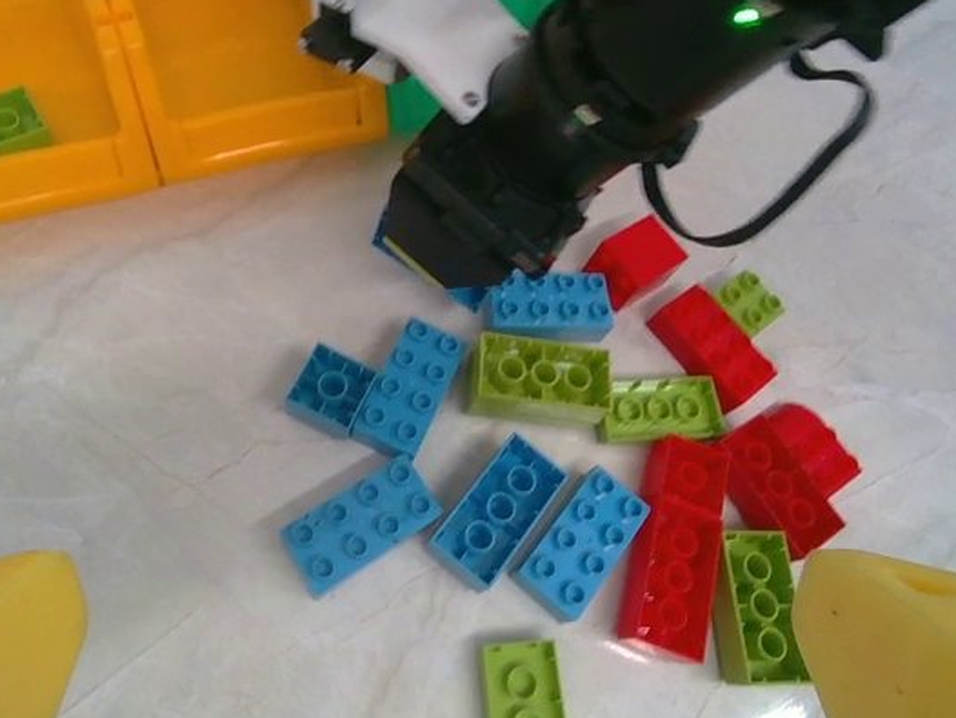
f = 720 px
Input: Camera view: the lime lego left or right of the gripper?
A. left
B. right
Output: A
Input: Camera view: the lime brick left or right of the gripper?
A. left
B. right
Output: B
Input: As seen by the hand camera, should the hand move up or down to line up on the lime brick?
A. down
B. up
Output: A
Input: how far till the fingertips are even with the lime brick
A. 6.3 centimetres
B. 12.3 centimetres
Output: B
